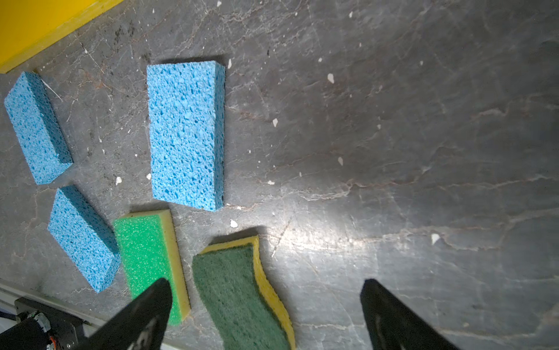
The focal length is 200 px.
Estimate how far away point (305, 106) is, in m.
0.151
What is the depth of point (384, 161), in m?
0.138
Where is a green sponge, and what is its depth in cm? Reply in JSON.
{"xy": [144, 231], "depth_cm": 20.7}
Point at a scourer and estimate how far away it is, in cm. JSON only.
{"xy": [245, 308], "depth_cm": 17.0}
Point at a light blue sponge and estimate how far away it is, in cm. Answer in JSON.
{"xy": [185, 86], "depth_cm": 17.0}
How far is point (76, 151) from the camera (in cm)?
25.8
